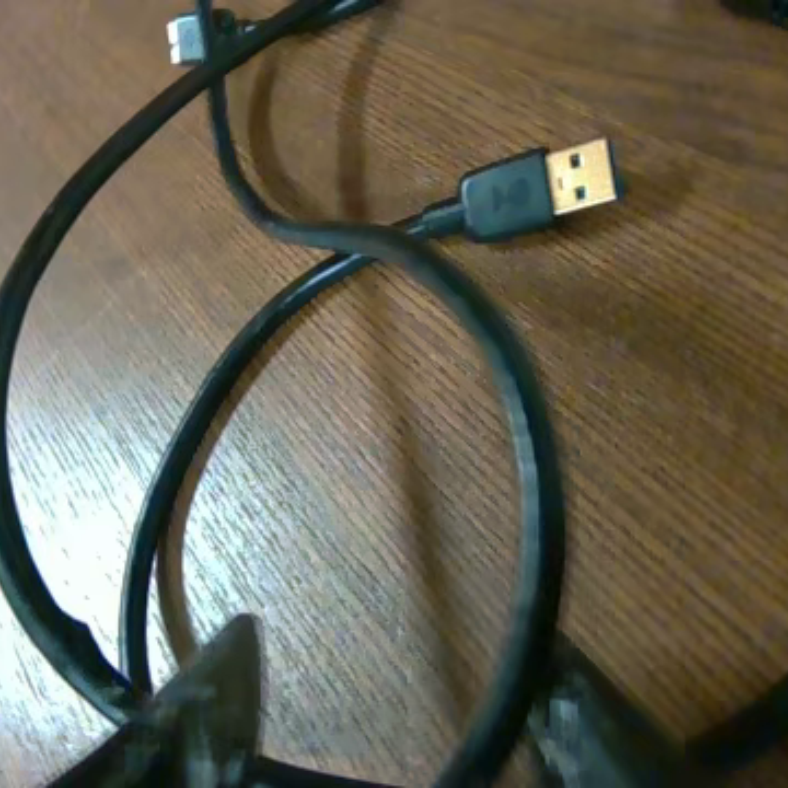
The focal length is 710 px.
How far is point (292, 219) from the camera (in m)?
0.19
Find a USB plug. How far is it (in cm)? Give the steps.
Position in the image: (532, 187)
Edges: (463, 210), (615, 169)
Size in the image = sqrt((615 - 463)**2 + (210 - 169)**2) = 157 px
Actual size ~ 3.1 cm
Depth = focal length * actual size / size in the image = 710 * 3.1 / 157 = 14.0 cm
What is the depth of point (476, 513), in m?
0.13
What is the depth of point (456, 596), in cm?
12.7
